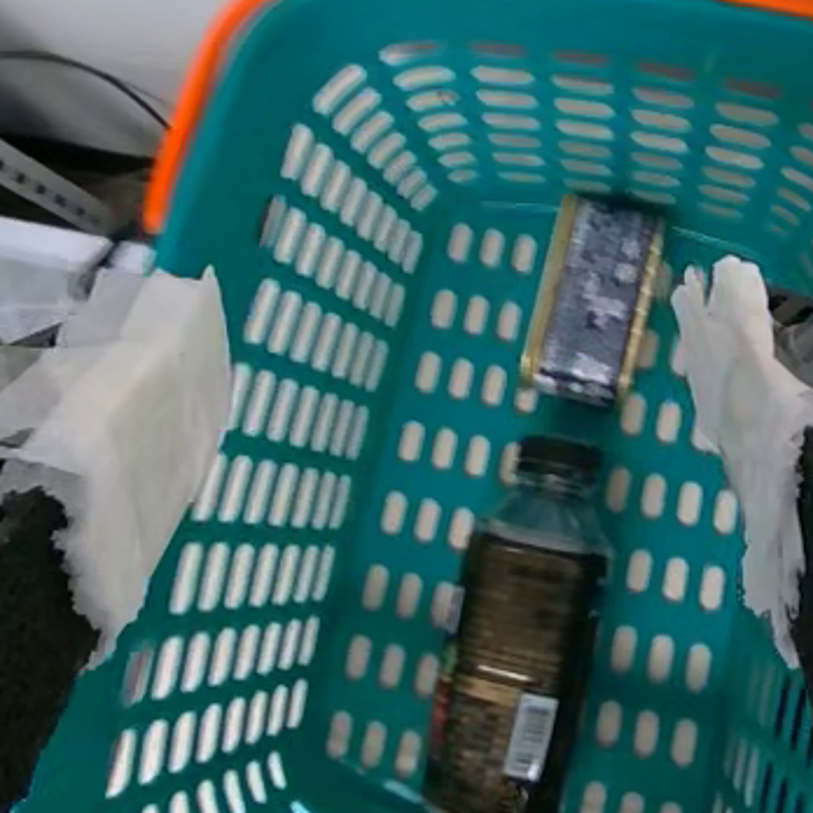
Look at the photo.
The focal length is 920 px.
the can at (x=599, y=300) long side (cm) = 10
the can at (x=599, y=300) grip opening (cm) = 5
real distance the dark coffee bottle at (x=522, y=652) to the can at (x=599, y=300) (cm) = 16
